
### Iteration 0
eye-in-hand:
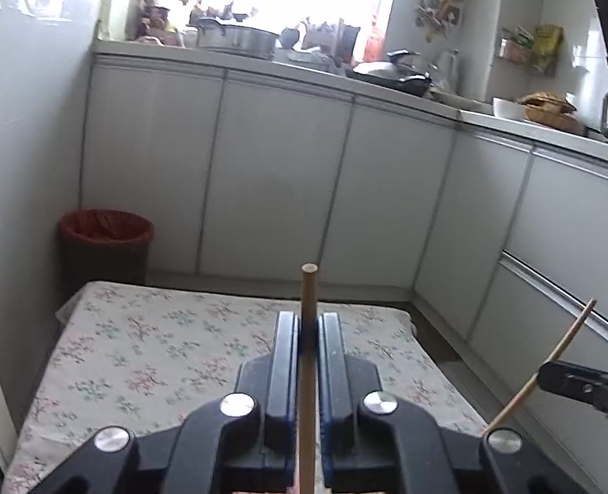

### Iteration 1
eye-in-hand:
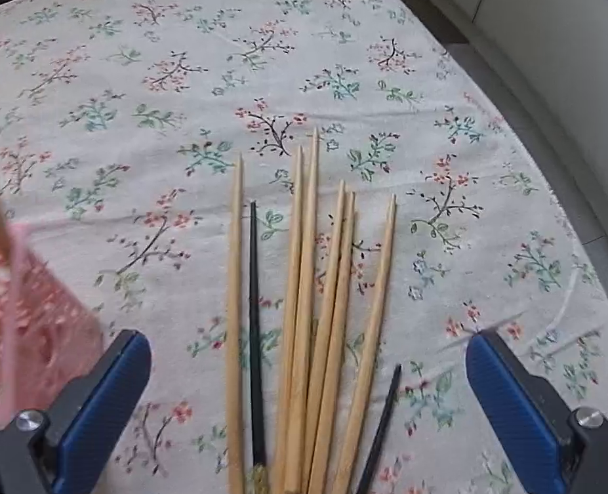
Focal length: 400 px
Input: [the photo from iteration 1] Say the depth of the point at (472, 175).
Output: Approximately 11.1 inches.
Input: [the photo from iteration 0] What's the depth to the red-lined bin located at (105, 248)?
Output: Estimated at 34.1 inches.
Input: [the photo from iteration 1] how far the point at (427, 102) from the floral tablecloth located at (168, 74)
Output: About 8.7 inches.
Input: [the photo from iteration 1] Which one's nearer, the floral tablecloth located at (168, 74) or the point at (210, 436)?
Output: The point at (210, 436), it seems.
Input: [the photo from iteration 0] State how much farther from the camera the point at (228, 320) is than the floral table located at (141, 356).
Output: Around 5.4 inches deeper.
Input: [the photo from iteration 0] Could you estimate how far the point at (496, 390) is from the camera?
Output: It's about 41.4 inches away.
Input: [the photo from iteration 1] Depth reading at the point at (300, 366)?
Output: About 8.0 inches.
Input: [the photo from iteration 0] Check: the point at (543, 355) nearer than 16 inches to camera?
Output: No.
